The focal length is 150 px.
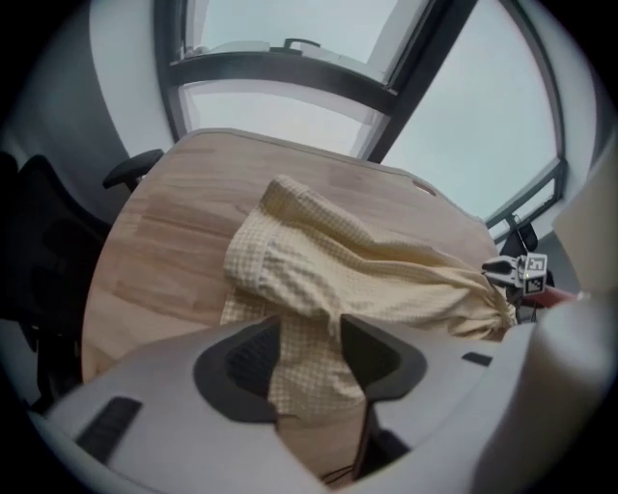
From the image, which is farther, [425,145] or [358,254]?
[425,145]

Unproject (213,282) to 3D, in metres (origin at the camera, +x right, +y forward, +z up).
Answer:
(-0.103, 0.138, -0.040)

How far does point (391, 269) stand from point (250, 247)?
148 mm

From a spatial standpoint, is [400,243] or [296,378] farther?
[400,243]

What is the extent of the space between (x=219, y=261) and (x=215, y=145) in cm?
27.0

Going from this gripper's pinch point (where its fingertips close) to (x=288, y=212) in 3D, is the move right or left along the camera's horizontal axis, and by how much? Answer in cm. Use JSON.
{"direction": "left", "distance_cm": 2.9}

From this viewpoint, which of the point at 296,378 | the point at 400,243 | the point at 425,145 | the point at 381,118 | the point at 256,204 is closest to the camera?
the point at 296,378

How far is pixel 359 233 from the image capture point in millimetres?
148

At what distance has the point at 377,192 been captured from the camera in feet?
0.938

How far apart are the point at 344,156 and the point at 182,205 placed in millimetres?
352

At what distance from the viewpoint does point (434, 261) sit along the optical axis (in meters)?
0.169

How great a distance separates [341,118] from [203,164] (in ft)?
1.900

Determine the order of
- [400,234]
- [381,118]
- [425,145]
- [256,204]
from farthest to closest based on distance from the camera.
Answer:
[425,145] > [381,118] > [400,234] > [256,204]

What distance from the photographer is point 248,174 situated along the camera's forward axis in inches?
8.70

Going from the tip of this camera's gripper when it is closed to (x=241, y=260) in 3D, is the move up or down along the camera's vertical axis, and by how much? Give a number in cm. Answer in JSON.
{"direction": "up", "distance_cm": 4.1}

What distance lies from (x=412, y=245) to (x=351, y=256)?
0.086 m

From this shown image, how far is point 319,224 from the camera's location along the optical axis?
14.6 centimetres

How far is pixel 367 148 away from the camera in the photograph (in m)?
0.559

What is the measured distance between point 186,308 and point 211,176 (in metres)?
0.204

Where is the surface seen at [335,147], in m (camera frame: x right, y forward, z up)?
(0.124, 0.613, 0.473)

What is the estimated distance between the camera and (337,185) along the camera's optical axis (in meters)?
0.259

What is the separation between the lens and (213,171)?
20.7cm

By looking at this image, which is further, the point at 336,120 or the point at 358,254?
the point at 336,120

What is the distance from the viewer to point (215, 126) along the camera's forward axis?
0.480 metres

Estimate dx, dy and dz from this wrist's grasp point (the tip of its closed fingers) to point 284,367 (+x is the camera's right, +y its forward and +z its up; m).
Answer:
(-0.034, 0.010, -0.070)

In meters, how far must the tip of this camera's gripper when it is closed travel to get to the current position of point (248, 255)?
0.075

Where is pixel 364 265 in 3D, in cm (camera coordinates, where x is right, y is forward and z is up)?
(5.8, 14.7, -2.2)
